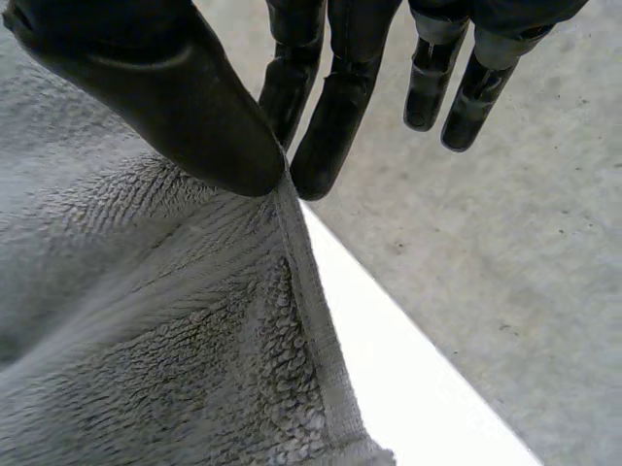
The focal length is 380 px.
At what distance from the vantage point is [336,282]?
0.599 metres

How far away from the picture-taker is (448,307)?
2.054ft

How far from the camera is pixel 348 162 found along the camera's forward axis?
69.4cm

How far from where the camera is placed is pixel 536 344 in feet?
1.855

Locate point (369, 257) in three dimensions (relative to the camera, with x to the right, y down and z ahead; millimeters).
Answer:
(111, 50, 688)

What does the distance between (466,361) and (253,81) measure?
0.660 meters

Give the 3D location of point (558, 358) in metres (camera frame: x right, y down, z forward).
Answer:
(0.366, 0.188, 0.553)

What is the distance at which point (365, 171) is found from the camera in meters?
0.679

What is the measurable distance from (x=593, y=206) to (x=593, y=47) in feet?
0.696

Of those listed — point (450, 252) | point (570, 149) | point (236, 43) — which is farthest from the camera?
point (236, 43)

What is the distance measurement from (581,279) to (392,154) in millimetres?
333

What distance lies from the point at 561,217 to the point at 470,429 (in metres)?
0.324

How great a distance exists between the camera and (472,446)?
1.657 ft

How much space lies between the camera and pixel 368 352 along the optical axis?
51.7 cm

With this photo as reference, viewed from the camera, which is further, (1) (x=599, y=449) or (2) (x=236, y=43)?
(2) (x=236, y=43)

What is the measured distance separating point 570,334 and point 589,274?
0.299 ft

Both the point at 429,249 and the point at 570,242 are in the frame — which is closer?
the point at 570,242

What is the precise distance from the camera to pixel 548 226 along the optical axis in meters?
0.546

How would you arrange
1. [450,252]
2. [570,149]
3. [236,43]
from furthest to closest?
[236,43] → [450,252] → [570,149]

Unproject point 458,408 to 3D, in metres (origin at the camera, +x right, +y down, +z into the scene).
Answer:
(0.218, 0.258, 0.549)

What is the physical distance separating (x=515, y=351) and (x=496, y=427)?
117mm

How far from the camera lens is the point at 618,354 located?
20.36 inches
